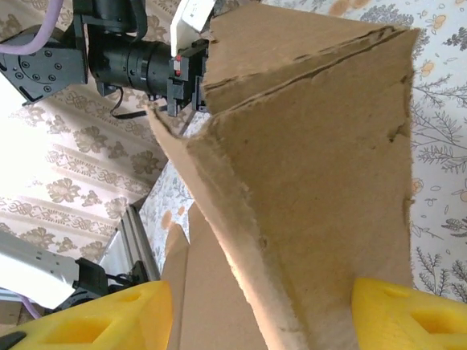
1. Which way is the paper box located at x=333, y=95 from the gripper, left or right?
Right.
